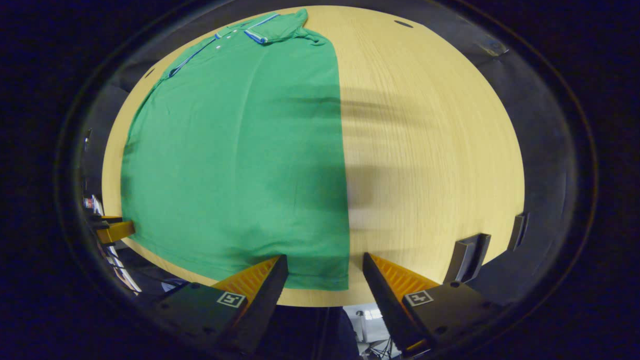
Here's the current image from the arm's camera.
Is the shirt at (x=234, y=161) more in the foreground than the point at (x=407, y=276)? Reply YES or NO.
NO

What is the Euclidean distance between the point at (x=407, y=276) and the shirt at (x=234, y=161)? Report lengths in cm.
17.1 cm

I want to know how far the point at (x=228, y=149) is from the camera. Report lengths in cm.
13.0 cm

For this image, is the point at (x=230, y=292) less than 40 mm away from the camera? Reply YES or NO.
NO

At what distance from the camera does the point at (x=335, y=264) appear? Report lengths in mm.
123 mm

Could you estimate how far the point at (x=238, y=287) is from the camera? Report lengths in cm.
7.5 cm

